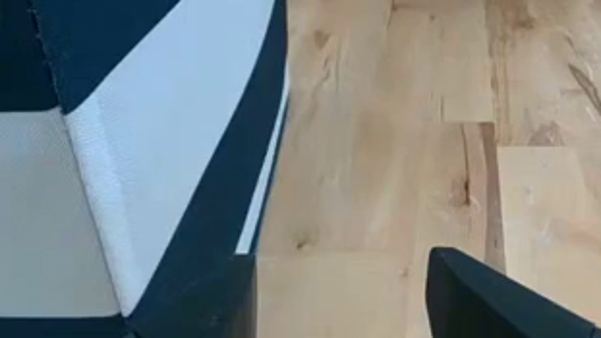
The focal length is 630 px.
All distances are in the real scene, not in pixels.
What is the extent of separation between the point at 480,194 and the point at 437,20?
0.935 ft

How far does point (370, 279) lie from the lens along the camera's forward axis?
33.7cm

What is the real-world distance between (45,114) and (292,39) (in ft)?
1.650

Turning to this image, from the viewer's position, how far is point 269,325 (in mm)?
319

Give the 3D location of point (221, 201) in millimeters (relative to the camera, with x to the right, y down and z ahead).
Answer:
(-34, 14, 269)

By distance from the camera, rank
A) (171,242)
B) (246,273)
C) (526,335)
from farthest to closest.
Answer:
(171,242) → (246,273) → (526,335)

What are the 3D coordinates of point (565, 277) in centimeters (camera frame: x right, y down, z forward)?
(13.4, 5.5, 31.8)

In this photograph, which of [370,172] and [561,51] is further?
[561,51]

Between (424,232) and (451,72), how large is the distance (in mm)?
202

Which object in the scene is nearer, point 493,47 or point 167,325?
point 167,325

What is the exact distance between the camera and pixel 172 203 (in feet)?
0.669

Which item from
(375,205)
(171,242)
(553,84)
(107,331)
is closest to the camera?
(107,331)

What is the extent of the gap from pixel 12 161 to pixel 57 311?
1.77 inches

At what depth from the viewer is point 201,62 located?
24.3 cm

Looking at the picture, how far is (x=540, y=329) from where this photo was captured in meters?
0.073

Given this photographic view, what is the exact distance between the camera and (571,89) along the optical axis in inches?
18.38

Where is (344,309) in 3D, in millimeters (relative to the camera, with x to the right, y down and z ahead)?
(23, 72, 321)

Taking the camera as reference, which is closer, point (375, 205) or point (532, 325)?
point (532, 325)

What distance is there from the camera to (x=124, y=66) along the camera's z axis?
16.9 cm

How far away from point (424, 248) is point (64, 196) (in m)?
0.239

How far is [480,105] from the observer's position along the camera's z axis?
46.7 centimetres

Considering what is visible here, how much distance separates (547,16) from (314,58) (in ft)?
0.734

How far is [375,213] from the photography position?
14.96 inches
